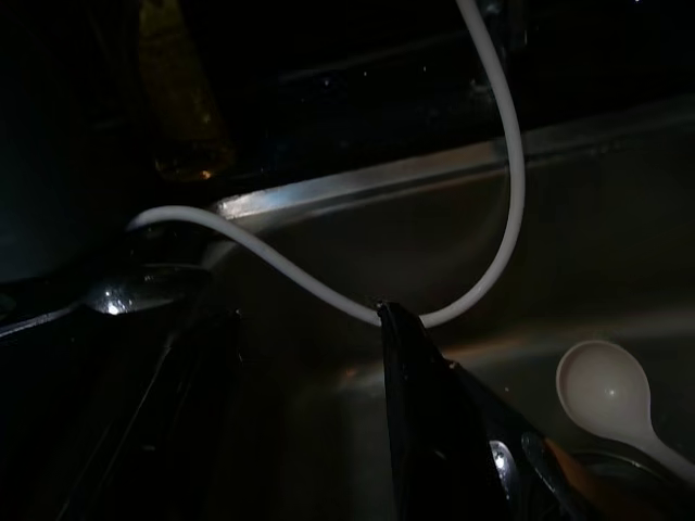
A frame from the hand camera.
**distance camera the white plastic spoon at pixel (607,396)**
0.357 meters.

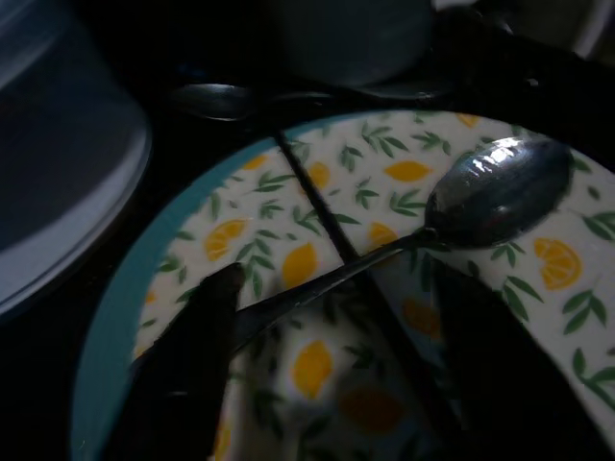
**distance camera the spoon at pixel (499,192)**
0.149 meters.

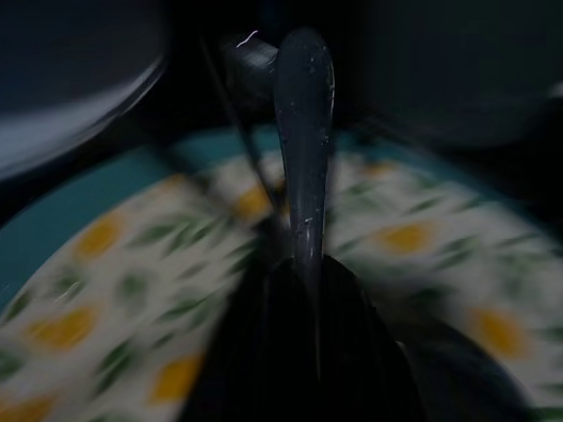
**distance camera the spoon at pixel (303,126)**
0.121 meters.

